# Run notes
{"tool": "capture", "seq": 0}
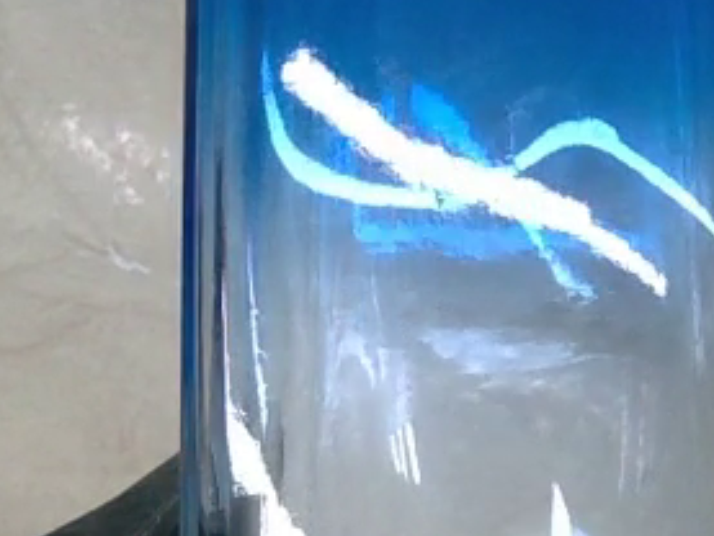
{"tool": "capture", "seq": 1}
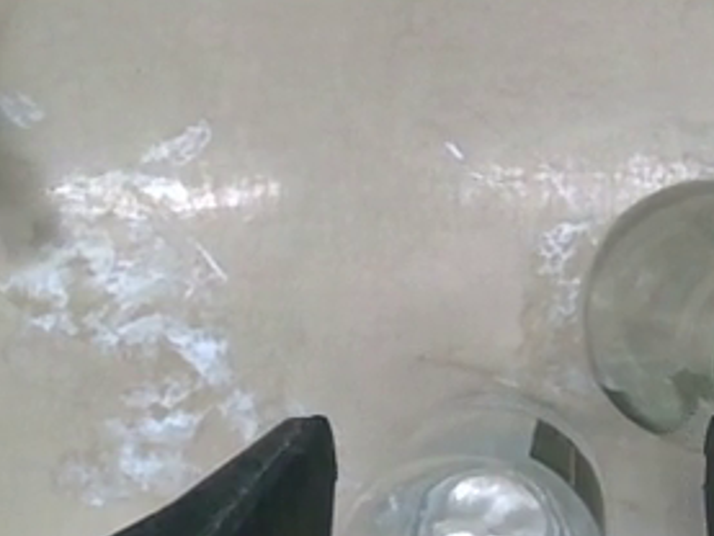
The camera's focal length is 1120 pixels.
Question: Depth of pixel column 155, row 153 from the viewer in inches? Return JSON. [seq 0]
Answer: {"estimate_in": 11.3}

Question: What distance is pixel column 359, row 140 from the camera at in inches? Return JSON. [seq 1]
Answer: {"estimate_in": 18.9}

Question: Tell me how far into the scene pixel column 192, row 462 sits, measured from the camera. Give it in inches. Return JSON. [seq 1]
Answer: {"estimate_in": 19.6}

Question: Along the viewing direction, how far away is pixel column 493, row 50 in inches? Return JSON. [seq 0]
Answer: {"estimate_in": 4.0}

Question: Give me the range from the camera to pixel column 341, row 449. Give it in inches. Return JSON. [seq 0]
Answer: {"estimate_in": 4.0}

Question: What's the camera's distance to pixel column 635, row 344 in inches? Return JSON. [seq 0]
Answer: {"estimate_in": 3.7}

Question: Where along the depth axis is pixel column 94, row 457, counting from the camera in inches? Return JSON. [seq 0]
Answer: {"estimate_in": 12.1}

